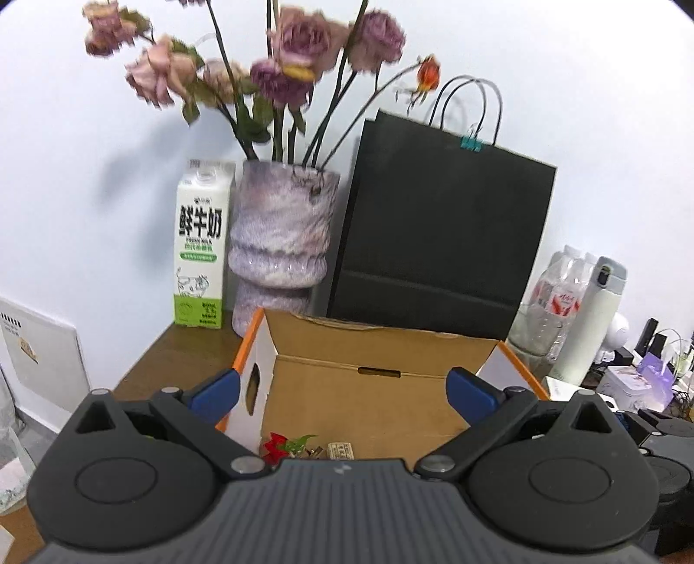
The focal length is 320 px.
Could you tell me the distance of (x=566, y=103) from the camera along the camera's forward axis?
399 millimetres

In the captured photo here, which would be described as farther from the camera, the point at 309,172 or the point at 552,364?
the point at 552,364

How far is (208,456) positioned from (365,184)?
34.8 cm

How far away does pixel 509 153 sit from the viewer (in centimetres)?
34.8

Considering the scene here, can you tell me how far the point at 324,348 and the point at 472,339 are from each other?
198 mm

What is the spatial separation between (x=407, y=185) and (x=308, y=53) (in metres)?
0.20

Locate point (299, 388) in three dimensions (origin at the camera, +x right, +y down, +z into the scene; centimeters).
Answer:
(-5.1, 11.4, 36.1)

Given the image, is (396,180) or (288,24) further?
(396,180)

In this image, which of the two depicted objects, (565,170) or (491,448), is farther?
(565,170)

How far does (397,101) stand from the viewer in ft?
1.37

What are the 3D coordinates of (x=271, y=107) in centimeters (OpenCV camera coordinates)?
(-8.6, -21.7, 33.5)

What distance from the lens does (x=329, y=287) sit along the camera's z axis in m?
0.49

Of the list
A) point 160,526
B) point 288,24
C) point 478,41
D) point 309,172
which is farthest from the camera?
point 478,41

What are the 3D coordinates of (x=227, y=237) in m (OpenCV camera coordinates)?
(-0.154, -0.070, 0.408)

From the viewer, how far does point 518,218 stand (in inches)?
14.45

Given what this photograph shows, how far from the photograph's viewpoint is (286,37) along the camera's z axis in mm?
212

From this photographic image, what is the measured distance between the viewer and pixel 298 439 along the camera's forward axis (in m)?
0.29

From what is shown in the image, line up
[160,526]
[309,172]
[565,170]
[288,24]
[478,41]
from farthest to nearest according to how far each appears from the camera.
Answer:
[565,170] → [478,41] → [309,172] → [288,24] → [160,526]

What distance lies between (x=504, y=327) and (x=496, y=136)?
29.6 centimetres

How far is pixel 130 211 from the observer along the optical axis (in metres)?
0.48

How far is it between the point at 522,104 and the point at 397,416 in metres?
0.51

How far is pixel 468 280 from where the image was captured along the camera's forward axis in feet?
1.31

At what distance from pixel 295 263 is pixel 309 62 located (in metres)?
0.23
